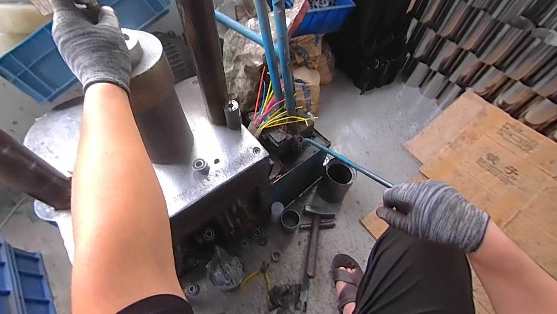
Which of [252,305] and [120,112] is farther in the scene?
[252,305]

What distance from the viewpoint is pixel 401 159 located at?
118.7 centimetres

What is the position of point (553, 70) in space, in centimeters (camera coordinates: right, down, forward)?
(105.3, -33.0, 94.8)

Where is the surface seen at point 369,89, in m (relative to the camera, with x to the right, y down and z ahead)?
(0.524, -0.390, 1.425)

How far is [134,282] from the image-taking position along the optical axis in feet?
0.687

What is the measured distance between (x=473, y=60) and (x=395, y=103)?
1.245 feet

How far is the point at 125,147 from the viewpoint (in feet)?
0.952

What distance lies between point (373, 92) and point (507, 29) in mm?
589

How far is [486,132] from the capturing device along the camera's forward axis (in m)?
1.105

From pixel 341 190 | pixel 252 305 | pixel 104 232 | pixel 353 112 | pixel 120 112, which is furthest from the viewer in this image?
pixel 353 112

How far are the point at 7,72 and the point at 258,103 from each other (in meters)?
0.613

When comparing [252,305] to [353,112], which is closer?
[252,305]

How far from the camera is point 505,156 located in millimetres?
1062

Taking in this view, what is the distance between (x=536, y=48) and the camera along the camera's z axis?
965mm

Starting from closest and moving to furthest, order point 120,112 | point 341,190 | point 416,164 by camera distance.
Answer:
point 120,112
point 341,190
point 416,164

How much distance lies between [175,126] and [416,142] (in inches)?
43.83

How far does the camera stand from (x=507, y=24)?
1028 millimetres

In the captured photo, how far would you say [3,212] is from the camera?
3.158 ft

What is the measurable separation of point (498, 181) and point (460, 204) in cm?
93.6

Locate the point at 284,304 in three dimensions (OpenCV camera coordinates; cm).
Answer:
(1.9, 48.9, 82.1)

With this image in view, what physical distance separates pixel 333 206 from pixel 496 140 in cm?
78.1

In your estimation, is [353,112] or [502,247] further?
[353,112]

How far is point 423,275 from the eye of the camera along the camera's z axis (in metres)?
0.468
